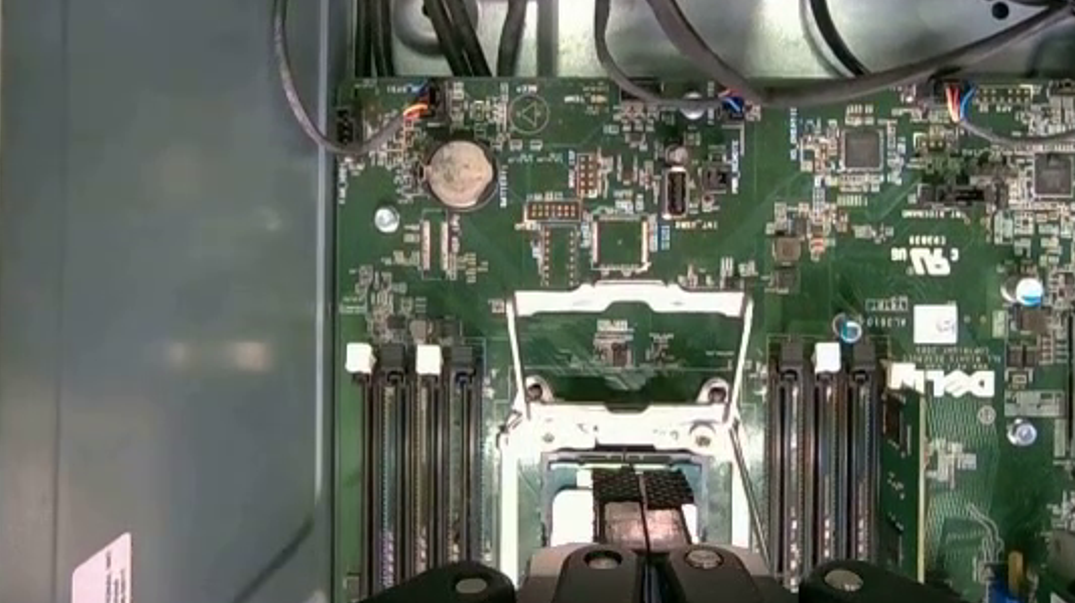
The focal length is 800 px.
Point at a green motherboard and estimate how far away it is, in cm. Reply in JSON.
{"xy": [868, 230], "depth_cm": 24.4}
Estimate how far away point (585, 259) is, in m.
0.246
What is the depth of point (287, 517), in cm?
21.8
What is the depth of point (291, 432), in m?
0.221
